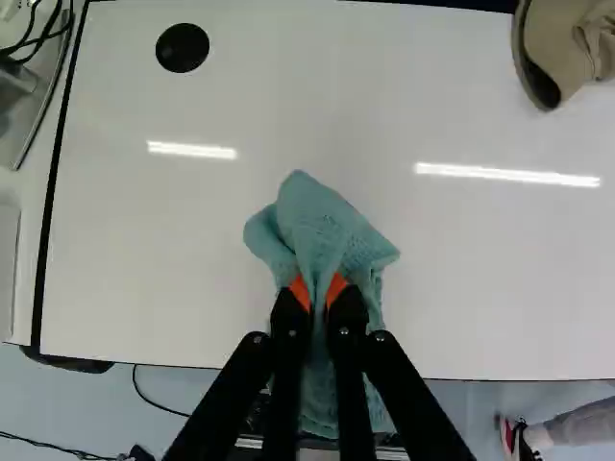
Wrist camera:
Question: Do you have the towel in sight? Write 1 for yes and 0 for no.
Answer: 1

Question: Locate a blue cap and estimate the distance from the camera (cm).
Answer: Not visible

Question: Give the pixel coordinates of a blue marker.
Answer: Not visible

